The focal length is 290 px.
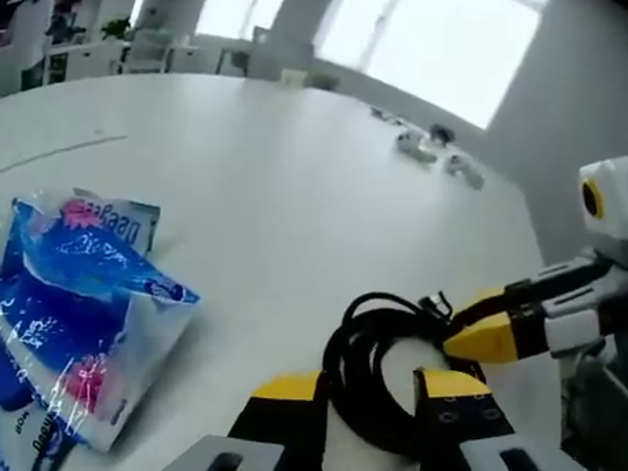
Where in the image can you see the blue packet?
[64, 307]

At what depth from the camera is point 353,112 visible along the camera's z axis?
1.019 m

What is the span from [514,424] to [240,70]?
3.072 m

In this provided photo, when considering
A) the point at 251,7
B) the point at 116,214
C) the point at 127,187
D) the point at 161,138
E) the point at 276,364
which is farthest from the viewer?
the point at 251,7

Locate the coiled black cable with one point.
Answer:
[380,356]

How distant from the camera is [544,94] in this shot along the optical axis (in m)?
1.319

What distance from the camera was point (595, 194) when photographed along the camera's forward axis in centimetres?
11.0

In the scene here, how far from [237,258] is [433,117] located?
210.0cm

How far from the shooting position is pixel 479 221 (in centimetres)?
46.9

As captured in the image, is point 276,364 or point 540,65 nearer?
point 276,364

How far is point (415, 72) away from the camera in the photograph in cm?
187.1

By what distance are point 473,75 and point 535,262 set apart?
185.2cm

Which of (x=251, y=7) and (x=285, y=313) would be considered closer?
(x=285, y=313)

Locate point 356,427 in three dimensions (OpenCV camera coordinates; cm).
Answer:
(1.8, 9.7, 12.4)

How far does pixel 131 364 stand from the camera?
0.098 m

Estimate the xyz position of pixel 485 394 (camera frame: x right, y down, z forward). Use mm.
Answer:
(55, 53, 74)

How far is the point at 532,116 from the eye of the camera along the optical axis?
1.425 meters

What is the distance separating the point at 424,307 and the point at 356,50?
2.498 meters

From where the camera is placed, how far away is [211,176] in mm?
296
